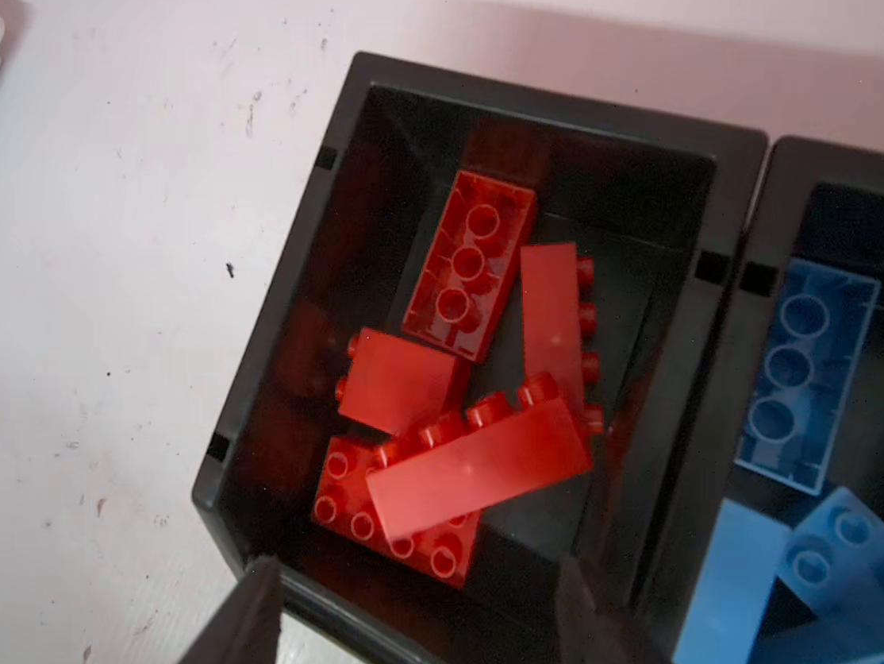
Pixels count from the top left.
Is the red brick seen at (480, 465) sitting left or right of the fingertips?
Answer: Should be right.
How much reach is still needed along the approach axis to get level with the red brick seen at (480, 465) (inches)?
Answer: Roughly 2.0 in ahead of the tips.
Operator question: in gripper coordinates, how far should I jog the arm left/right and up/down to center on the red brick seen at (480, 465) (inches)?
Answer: Move the gripper 0.8 in right and 0.9 in down.
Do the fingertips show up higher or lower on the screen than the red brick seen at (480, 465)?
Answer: In the image, the fingertips appear lower than the red brick seen at (480, 465).
